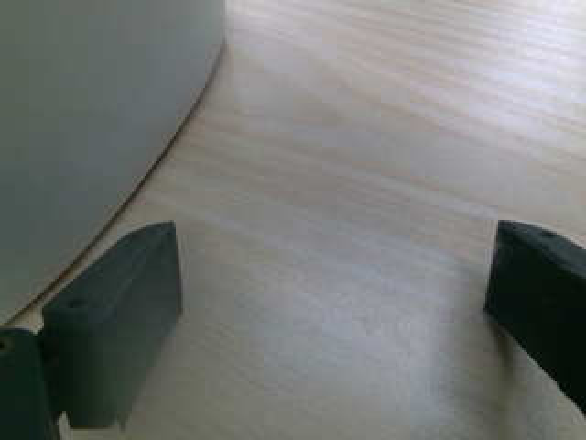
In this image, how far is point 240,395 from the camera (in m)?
0.107

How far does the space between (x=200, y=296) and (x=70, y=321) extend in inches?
2.21

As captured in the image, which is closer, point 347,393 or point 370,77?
point 347,393

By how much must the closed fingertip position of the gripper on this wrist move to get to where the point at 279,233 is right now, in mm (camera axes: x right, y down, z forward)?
(-15, -4, 14)

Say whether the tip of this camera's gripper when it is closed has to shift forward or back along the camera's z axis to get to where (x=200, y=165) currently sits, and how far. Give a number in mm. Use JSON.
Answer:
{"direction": "forward", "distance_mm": 27}

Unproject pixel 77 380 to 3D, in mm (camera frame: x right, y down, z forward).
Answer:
(-34, 26, 64)

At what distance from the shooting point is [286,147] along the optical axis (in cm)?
14.3

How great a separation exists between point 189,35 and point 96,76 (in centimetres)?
4.3

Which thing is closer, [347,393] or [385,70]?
[347,393]

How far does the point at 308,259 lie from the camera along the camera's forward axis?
12.2 centimetres

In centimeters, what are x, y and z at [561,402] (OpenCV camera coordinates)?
(6.2, 4.2, 8.9)

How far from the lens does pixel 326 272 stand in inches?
4.72

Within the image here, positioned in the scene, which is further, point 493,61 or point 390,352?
point 493,61

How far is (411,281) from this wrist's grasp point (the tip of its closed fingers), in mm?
27

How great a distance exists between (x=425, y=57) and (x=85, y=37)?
0.402 ft

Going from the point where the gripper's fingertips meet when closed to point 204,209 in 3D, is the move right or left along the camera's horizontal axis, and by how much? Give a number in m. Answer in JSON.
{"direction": "left", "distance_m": 0.040}

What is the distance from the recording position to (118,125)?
0.121 metres

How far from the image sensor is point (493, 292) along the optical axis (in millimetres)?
92

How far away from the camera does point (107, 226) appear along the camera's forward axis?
13.0 cm

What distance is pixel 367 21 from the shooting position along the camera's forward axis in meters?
0.173

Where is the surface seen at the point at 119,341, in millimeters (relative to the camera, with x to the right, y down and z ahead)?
(-30, 21, 69)

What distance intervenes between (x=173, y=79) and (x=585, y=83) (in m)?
0.154

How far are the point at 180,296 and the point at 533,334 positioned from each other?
0.083 m

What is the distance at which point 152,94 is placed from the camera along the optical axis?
13.0cm

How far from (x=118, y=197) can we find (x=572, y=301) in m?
0.127
